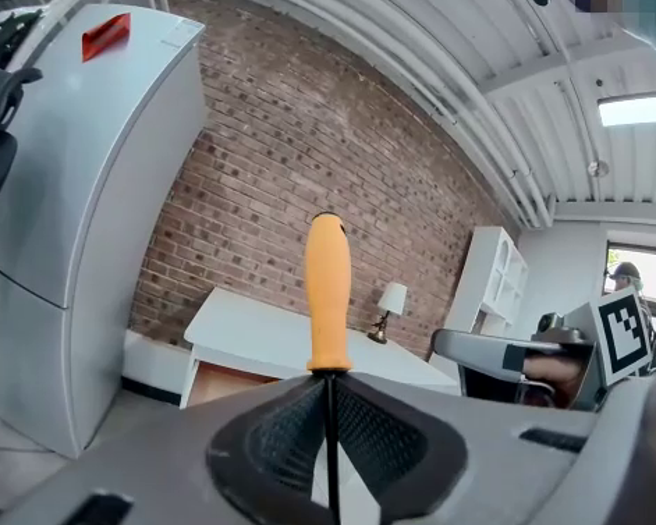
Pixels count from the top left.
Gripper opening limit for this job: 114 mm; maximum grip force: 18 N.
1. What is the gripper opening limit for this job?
The gripper opening limit is 114 mm.
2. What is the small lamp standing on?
The white table or desk
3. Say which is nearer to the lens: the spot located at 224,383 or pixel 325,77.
spot located at 224,383
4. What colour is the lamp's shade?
The lampshade is white.
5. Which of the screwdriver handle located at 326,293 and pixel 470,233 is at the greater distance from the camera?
pixel 470,233
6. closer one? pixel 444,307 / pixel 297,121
pixel 297,121
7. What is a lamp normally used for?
Lighting up a space
